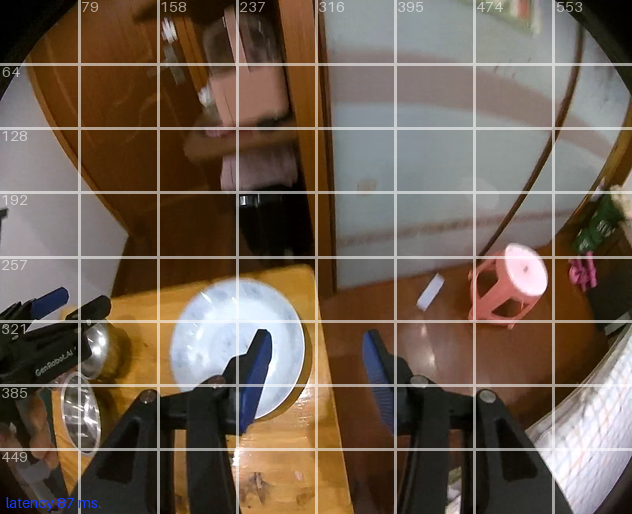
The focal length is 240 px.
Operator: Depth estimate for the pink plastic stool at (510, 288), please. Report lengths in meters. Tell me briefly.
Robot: 0.686 m from the camera.
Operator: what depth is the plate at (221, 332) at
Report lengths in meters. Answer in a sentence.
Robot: It's about 0.297 m away.
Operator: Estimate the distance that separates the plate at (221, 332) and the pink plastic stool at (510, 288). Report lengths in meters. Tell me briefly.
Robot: roughly 0.929 m
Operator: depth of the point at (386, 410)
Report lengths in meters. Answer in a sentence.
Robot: It's about 0.075 m away.
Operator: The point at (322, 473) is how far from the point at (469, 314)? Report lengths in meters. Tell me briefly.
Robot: 0.994 m or so.
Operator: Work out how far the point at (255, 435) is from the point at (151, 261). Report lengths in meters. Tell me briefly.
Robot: Roughly 1.402 m in a straight line.
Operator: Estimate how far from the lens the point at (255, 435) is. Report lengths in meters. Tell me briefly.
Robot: Close to 0.233 m.
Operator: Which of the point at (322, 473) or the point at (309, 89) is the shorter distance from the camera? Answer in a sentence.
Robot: The point at (322, 473) is in front.
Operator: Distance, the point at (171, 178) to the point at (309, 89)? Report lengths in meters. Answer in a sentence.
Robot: They're about 1.086 m apart.
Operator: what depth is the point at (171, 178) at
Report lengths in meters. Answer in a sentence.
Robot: The depth is 1.061 m.
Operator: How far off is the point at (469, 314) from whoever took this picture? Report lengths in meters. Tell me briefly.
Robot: About 0.926 m from the camera.
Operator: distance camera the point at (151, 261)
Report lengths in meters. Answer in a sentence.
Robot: The point at (151, 261) sits about 1.236 m away.
